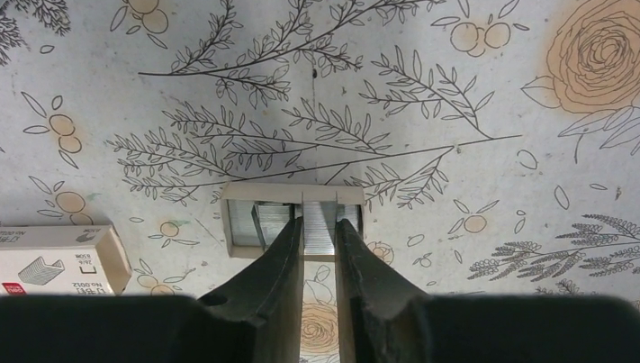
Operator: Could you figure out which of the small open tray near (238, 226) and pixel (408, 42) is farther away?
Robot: small open tray near (238, 226)
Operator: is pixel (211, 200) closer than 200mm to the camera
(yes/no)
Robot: yes
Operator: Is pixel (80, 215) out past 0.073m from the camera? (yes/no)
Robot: yes
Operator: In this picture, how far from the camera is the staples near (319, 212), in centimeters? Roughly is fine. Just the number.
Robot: 15
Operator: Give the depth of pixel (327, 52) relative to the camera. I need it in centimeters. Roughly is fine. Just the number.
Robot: 13
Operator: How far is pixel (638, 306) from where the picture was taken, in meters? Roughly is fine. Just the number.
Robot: 0.18
